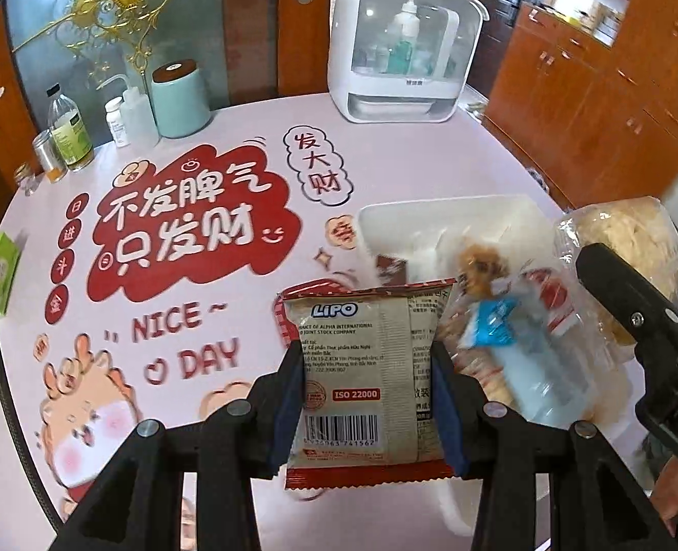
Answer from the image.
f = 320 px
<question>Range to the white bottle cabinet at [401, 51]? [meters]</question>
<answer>0.446 meters</answer>
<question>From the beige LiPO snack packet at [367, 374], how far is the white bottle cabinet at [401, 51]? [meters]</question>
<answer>0.557 meters</answer>
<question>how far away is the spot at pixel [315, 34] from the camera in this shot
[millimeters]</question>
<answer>505 millimeters</answer>
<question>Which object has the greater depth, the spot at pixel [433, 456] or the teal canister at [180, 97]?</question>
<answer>the teal canister at [180, 97]</answer>
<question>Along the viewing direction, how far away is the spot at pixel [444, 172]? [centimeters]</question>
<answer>48.4 centimeters</answer>
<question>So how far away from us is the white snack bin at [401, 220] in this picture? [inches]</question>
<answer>13.2 inches</answer>
